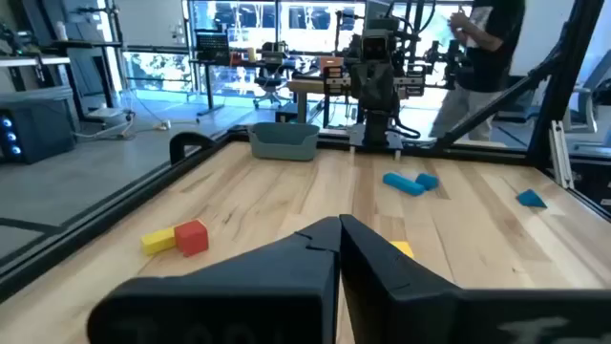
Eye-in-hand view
Distance from the claw tips to the yellow block at (159,240) is estimated at thirty-three centimetres.
Relative to the end effector, the red cube falls on the left.
The remaining forward travel before the fingers are even with the red cube is twenty-three centimetres.
The up/down offset of the red cube from the tool axis, in the end effector's frame, is fourteen centimetres down.
